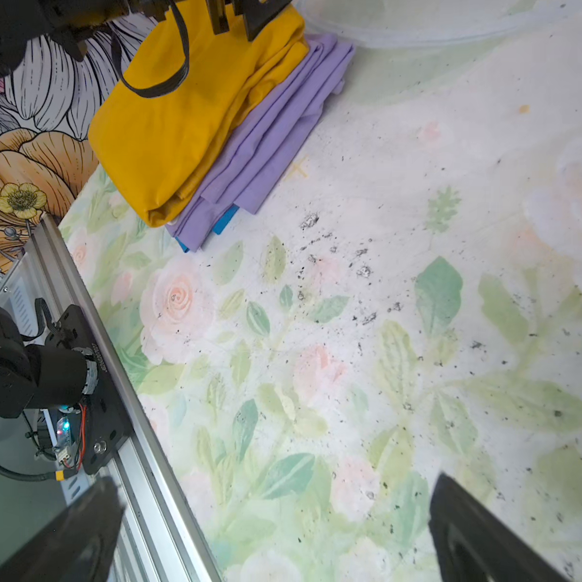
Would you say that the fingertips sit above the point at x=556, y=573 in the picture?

yes

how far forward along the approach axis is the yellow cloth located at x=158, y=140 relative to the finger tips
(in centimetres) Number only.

27.3

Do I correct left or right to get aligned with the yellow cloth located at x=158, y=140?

left

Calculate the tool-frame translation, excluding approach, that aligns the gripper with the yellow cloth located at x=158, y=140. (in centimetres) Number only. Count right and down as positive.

(-10.4, -8.0)

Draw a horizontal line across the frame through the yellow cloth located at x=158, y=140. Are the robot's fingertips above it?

no

